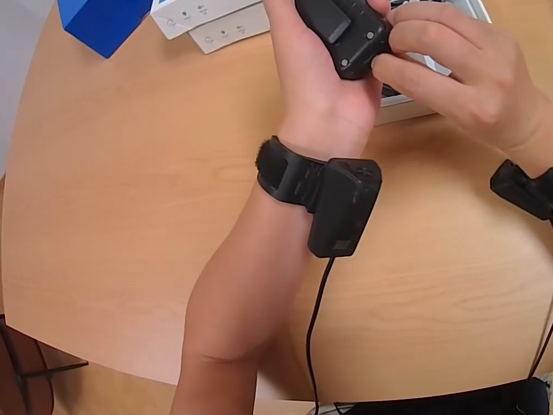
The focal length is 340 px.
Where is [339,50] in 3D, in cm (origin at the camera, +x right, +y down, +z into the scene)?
(4.1, -10.7, 21.2)

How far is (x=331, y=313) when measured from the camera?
0.349 m

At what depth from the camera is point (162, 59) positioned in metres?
0.491

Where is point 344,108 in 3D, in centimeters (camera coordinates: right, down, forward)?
(4.4, -6.6, 21.6)

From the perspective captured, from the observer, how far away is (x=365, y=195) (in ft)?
0.625

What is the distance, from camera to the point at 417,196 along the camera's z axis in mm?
324

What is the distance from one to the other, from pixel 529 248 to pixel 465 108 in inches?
8.09

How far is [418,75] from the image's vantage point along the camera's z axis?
0.567 ft

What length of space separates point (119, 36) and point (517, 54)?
61.8 centimetres

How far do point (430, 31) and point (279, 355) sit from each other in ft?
1.127

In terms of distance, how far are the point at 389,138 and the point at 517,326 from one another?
0.817ft

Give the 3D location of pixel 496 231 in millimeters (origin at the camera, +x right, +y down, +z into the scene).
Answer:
(218, 29, 289)

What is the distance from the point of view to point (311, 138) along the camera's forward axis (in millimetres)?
220

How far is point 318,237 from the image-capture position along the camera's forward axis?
0.726 feet

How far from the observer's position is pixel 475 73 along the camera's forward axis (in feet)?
0.519

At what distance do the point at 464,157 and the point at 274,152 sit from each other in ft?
0.690

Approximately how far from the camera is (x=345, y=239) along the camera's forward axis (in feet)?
0.708
